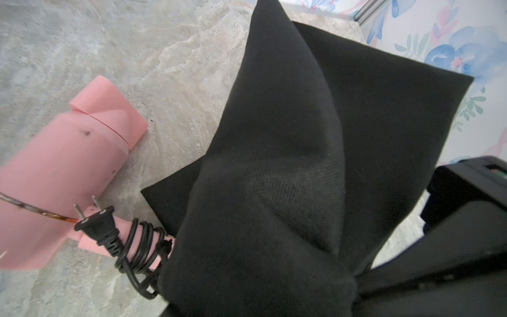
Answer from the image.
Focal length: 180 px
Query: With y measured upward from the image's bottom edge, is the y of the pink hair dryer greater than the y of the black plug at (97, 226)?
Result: yes
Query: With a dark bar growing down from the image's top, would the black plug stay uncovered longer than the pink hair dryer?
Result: yes
